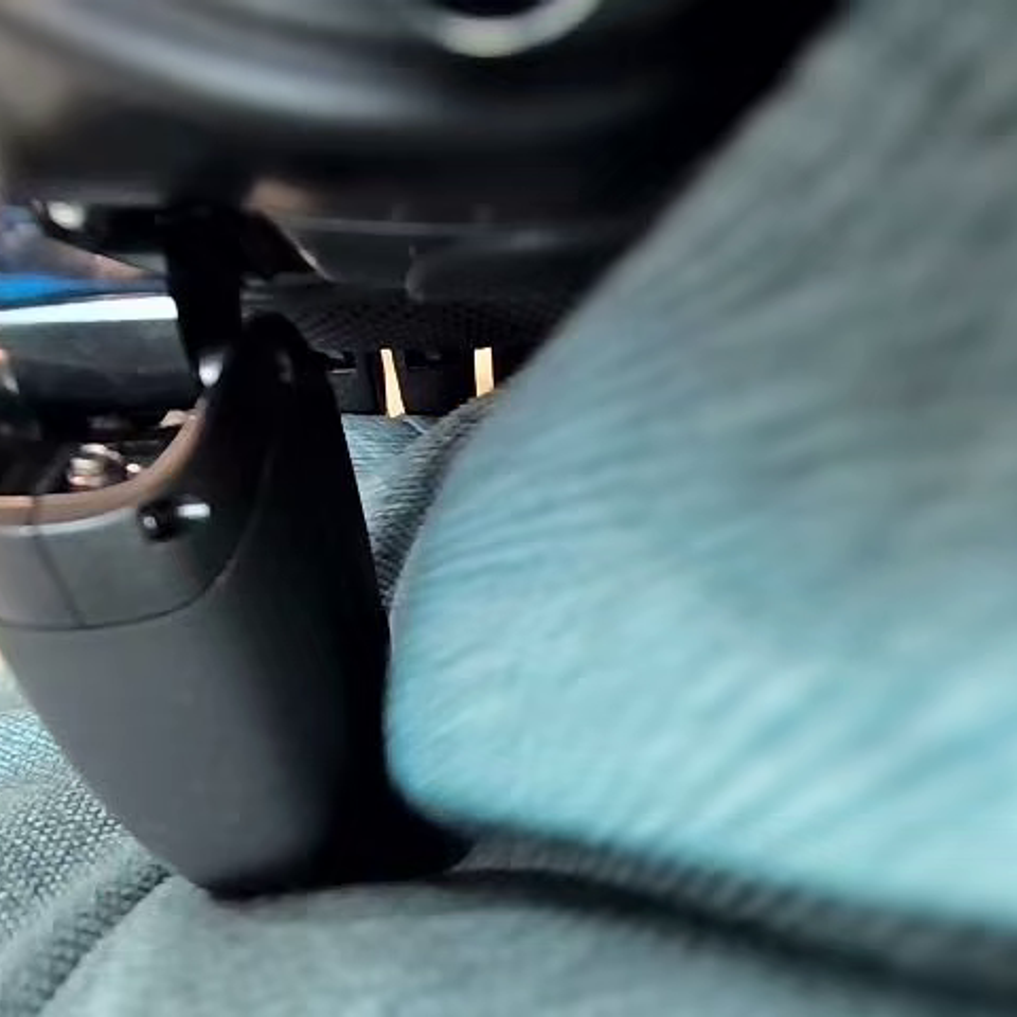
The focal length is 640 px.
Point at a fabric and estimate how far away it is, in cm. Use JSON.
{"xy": [761, 602], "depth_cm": 5.1}
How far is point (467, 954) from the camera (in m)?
0.054
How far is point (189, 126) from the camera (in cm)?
4.4
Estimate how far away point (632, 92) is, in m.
0.043
